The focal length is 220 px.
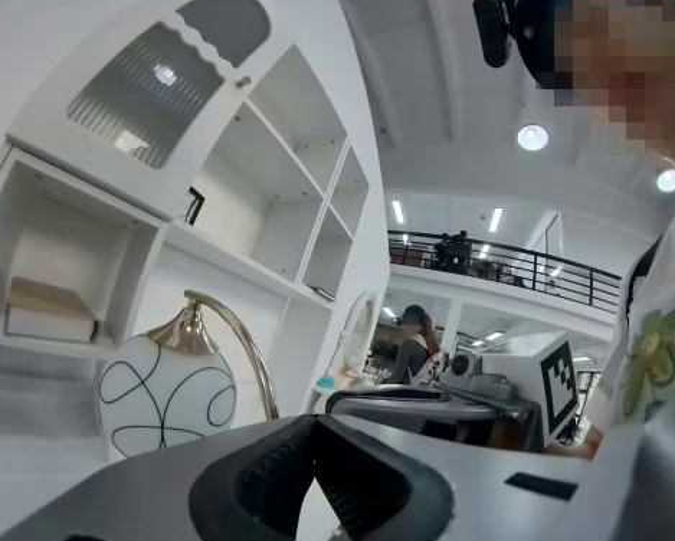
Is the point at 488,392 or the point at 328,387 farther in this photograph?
the point at 328,387

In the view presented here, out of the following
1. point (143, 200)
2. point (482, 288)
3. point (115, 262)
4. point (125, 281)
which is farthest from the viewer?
point (482, 288)

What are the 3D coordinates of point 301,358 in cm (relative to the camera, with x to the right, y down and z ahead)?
(-14.8, 37.2, 85.1)

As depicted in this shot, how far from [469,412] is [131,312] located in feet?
1.457

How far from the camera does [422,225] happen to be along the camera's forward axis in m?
5.916

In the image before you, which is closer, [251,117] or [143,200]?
[143,200]

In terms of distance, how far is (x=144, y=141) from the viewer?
0.803ft

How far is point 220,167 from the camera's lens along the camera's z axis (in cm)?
60.8

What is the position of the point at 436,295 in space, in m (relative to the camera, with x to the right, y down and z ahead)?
(1.814, 0.420, 3.822)

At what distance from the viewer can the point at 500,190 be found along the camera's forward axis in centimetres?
447.8

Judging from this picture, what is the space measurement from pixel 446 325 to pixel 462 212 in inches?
128.76

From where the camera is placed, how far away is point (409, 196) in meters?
5.638

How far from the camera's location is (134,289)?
0.270 m

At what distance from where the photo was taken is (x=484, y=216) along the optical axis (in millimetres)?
5130

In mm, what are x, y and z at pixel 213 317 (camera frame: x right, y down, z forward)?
(-409, 147, 636)

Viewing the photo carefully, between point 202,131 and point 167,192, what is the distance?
0.133 metres

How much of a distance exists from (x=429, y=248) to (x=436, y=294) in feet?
4.462

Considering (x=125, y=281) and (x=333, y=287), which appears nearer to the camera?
(x=125, y=281)

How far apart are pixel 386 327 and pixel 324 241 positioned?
532.1 centimetres

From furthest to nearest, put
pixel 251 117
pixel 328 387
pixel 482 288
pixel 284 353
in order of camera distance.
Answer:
pixel 482 288 > pixel 328 387 > pixel 284 353 > pixel 251 117

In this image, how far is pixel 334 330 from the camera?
1.483 m

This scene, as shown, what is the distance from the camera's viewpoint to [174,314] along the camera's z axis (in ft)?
1.688

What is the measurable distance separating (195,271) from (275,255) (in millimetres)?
262
